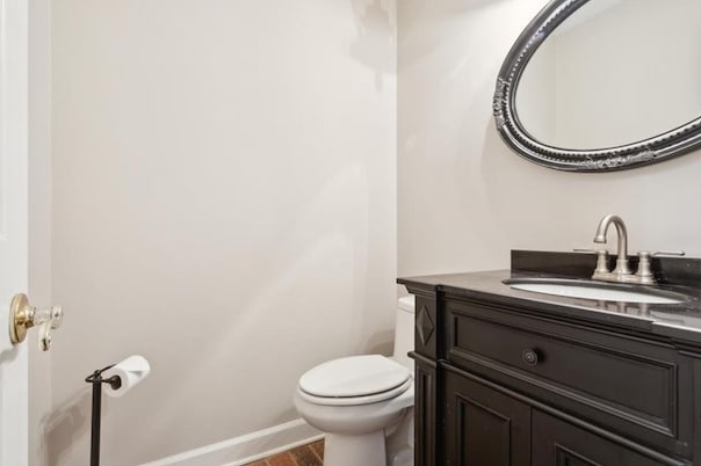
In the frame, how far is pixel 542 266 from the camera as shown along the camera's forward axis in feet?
4.10

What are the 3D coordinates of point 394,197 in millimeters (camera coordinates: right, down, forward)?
(256, -207, 2029)

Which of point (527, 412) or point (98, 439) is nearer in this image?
point (527, 412)

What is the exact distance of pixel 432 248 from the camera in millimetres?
1784

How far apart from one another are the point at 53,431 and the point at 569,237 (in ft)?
6.47

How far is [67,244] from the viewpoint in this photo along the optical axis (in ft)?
4.14

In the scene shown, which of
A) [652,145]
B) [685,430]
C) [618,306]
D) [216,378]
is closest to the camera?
[685,430]

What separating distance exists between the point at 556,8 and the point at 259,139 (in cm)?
127

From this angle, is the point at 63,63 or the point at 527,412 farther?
the point at 63,63

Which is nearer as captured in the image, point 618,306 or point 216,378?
point 618,306

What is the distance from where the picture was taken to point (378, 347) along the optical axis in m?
1.97

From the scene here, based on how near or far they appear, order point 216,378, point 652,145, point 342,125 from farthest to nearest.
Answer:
1. point 342,125
2. point 216,378
3. point 652,145

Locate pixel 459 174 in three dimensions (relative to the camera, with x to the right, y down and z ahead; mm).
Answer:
(513, -276, 1631)

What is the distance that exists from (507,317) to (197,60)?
1.55 meters

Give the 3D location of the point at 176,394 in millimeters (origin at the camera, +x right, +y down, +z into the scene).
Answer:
(-729, 682, 1448)

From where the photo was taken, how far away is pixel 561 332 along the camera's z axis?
679 mm

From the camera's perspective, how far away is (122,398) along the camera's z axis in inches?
53.3

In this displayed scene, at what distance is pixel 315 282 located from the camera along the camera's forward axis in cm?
177

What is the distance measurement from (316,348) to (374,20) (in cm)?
182

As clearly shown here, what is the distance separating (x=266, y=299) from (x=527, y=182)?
124cm

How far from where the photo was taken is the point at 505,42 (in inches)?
56.4

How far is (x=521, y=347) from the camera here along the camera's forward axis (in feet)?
2.49

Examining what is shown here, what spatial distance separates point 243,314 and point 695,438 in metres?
1.48
